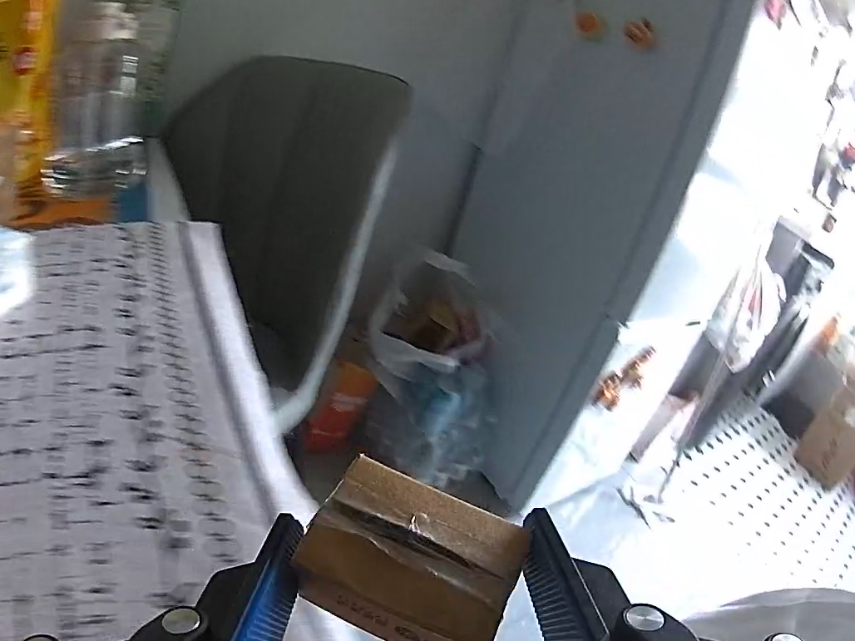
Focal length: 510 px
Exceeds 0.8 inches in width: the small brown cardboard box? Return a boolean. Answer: true
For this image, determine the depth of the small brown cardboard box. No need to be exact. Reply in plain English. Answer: Along the camera's viewing axis, the small brown cardboard box is 4 inches out.
